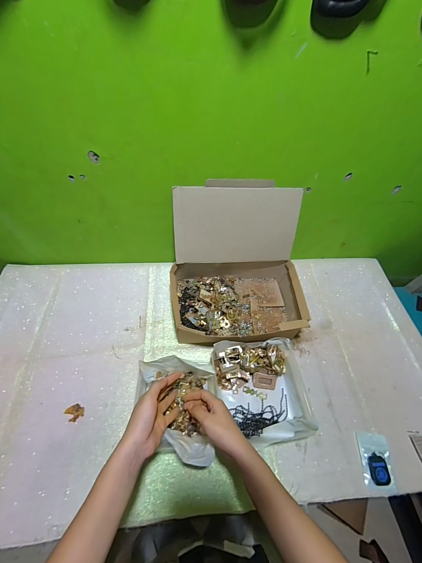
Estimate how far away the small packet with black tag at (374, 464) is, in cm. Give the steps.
Endpoints: (370, 433), (383, 496)
Physical size ≈ 13.8 cm
Apparent size = √((383 − 370)² + (496 − 433)²) = 64 px
Focal length ≈ 230 px
Depth = focal length × physical size ÷ apparent size = 230 × 13.8 ÷ 64 = 49.6 cm
